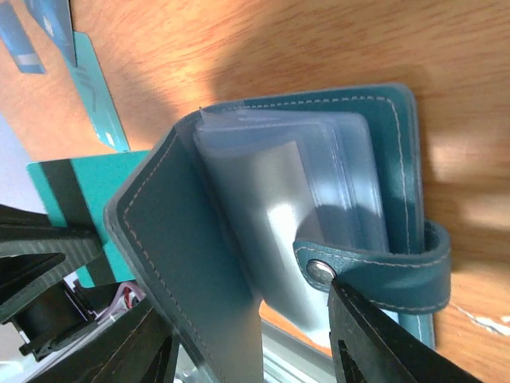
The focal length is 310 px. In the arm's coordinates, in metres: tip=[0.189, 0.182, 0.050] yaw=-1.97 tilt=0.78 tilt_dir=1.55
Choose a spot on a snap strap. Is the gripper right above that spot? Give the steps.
Snap strap: at (382, 275)
Going straight down, the gripper lands at: (254, 300)
Offset right in the picture ≈ 0.026 m
Offset up in the picture ≈ 0.018 m
Picture right, in the arm's axes = (cos(yaw), sin(yaw)) = (cos(-1.97), sin(-1.97)) = (-0.389, -0.921)
Picture up, in the arm's axes = (-sin(yaw), cos(yaw)) = (0.921, -0.389)
Move = offset right × picture right + offset up × picture up = 0.026 × (-0.389, -0.921) + 0.018 × (0.921, -0.389) = (0.006, -0.031) m
Goal = tip + move = (0.189, 0.182) + (0.006, -0.031) = (0.195, 0.151) m
Length of the move = √(0.006² + (-0.031)²) = 0.032 m
Lined up (within 0.02 m)? 0.032 ≥ 0.02, so no
